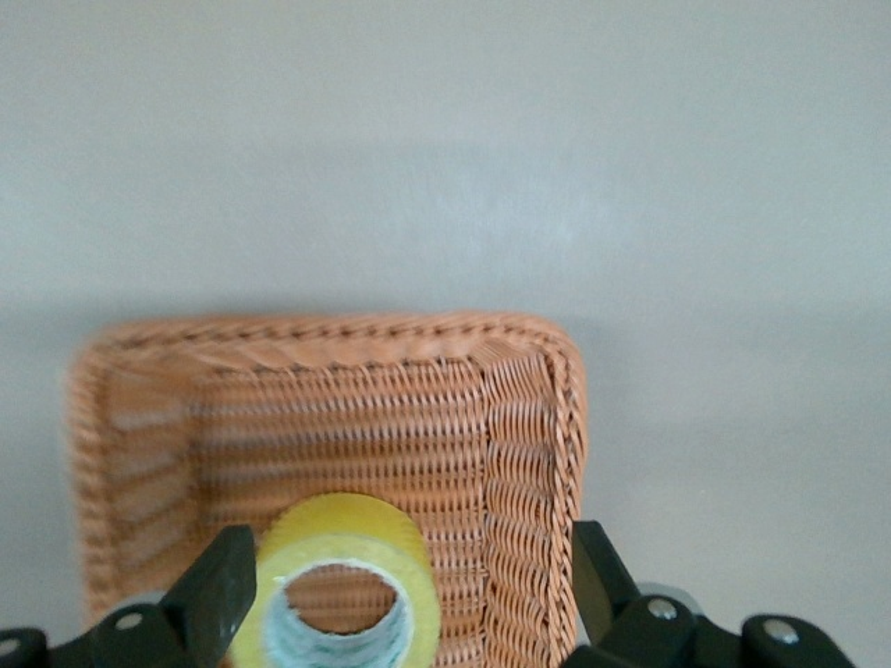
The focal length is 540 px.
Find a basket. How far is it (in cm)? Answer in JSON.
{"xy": [209, 423], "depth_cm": 30.2}
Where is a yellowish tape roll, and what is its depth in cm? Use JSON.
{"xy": [351, 529], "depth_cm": 27.7}
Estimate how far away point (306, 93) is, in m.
0.289
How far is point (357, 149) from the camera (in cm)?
29.5
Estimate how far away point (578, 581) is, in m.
0.140
